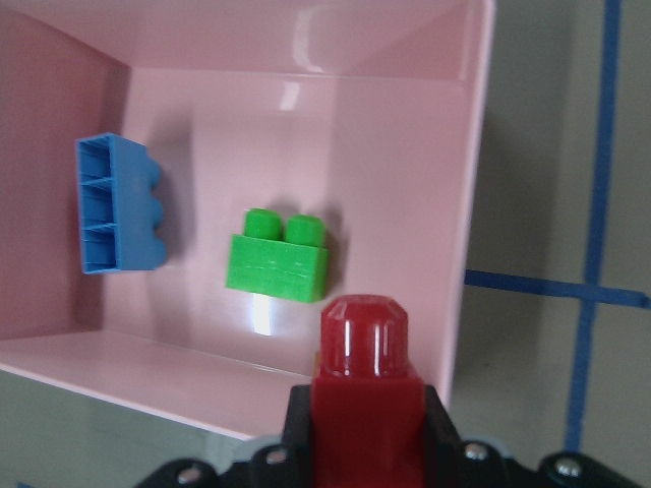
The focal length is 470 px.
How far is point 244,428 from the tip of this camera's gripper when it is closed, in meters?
0.11

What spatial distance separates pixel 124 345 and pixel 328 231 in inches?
7.16

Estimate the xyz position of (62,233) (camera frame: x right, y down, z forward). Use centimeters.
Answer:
(-21.7, -0.9, 38.7)

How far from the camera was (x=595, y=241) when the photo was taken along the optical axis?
29.8cm

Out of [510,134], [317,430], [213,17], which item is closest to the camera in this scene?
[317,430]

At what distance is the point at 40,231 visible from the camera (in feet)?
1.20

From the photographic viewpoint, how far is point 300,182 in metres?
0.35

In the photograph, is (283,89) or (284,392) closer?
(284,392)

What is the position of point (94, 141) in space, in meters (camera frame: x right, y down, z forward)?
(-0.165, -0.072, 0.334)

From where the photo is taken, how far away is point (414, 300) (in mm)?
325

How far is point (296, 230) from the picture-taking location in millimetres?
323

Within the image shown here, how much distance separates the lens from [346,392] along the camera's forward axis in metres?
0.14

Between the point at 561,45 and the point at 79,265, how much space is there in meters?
0.41

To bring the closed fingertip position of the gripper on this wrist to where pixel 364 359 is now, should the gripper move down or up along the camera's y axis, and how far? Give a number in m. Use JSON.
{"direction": "up", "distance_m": 0.023}

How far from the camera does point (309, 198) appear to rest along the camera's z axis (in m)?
0.35

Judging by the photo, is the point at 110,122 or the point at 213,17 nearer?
the point at 213,17

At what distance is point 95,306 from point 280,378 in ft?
0.58

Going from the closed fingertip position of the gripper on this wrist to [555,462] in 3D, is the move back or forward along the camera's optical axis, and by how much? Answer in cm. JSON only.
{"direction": "back", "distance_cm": 5.4}

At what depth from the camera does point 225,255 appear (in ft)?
1.20

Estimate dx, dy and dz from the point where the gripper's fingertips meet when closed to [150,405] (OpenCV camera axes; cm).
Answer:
(-11.1, 3.3, 10.4)

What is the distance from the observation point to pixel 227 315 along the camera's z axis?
36.4cm

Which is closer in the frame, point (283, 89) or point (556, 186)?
point (556, 186)

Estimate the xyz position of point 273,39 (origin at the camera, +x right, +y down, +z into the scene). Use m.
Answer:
(-0.036, -0.134, 0.309)

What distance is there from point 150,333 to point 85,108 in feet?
0.64

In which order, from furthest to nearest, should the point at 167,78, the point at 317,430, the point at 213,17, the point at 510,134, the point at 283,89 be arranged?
the point at 167,78, the point at 283,89, the point at 510,134, the point at 213,17, the point at 317,430

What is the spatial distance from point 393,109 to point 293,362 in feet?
0.65
